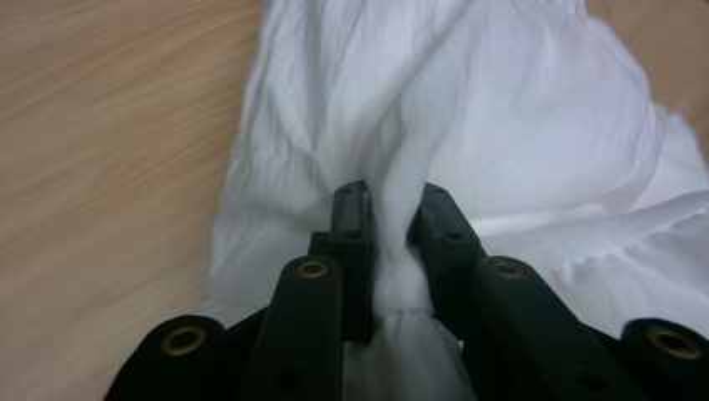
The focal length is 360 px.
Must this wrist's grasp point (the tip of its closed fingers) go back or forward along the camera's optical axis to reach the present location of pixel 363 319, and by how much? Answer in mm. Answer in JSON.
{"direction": "back", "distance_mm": 32}

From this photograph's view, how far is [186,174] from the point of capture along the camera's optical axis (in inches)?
7.01

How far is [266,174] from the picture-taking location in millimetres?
171

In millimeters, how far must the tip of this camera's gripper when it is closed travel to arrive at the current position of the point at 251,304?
70

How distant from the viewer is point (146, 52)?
212mm

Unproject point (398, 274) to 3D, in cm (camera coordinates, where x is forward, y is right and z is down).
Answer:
(8.7, 1.1, 1.8)

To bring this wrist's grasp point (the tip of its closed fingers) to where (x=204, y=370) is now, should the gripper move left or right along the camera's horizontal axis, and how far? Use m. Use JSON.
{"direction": "left", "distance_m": 0.032}

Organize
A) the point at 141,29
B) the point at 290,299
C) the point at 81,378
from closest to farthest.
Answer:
the point at 290,299 → the point at 81,378 → the point at 141,29

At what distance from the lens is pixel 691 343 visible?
5.8cm

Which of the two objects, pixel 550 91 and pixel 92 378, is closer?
pixel 92 378

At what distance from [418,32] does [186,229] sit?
0.471 feet

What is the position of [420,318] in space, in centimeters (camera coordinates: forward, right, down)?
(8.0, 1.5, 2.6)

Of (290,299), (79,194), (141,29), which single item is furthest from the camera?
(141,29)

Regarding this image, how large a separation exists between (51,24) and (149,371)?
0.26 m

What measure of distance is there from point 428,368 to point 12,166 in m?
0.21

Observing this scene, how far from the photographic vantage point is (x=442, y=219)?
0.09 meters

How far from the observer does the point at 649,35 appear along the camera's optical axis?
0.943 feet

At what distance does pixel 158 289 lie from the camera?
0.503ft

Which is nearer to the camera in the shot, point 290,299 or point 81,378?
point 290,299

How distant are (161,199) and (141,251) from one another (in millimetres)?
26

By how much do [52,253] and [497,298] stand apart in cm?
18.0

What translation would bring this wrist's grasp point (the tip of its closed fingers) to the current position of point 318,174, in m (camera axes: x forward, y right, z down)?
(0.049, -0.026, -0.019)

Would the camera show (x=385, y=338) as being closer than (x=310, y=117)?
Yes

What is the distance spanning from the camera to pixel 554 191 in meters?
0.18

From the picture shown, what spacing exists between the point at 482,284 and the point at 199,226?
0.450 feet

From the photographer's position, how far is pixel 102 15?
0.750 ft

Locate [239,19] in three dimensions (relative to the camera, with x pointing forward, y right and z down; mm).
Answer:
(234, -74, -118)
